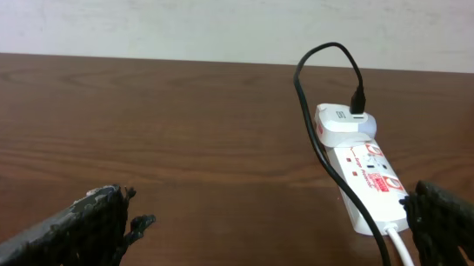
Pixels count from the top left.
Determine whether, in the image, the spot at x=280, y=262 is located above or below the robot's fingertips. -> below
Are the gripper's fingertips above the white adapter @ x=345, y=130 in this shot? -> no
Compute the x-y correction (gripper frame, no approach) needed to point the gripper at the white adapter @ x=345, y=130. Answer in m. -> right: 0.097 meters, then down: 0.092 meters
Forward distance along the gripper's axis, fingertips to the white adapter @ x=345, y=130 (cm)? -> 22.1 centimeters
